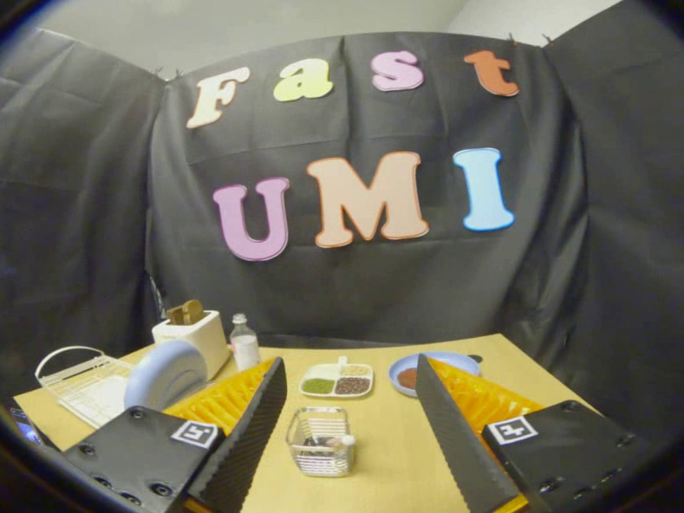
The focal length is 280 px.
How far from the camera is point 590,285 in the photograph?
0.66 meters

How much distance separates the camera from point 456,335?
843 mm

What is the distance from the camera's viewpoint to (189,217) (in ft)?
3.38

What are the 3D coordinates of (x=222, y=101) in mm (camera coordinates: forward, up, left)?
(990, 768, 539)

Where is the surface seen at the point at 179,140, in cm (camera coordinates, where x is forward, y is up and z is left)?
(101.1, 57.7, 73.4)

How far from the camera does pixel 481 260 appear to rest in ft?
2.69

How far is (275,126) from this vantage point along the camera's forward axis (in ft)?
3.16

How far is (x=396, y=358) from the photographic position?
68.0cm

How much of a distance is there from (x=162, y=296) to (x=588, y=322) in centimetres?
166.0

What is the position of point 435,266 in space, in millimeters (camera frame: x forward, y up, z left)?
(876, -38, -299)

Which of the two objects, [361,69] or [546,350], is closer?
[546,350]

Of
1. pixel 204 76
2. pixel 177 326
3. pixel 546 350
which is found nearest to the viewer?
pixel 177 326

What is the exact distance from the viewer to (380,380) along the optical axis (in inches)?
22.53

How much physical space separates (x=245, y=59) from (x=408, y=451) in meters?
1.65

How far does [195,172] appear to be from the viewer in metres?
1.02

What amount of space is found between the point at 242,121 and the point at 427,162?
2.469 ft

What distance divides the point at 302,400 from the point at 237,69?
146.1 cm

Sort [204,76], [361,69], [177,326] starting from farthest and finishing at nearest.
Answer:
1. [204,76]
2. [361,69]
3. [177,326]

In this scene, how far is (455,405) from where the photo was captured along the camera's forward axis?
8.8cm

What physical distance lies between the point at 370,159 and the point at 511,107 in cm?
60.7

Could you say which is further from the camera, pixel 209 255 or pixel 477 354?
pixel 209 255

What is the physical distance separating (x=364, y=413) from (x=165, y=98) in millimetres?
1661

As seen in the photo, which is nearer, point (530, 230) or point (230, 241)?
point (530, 230)
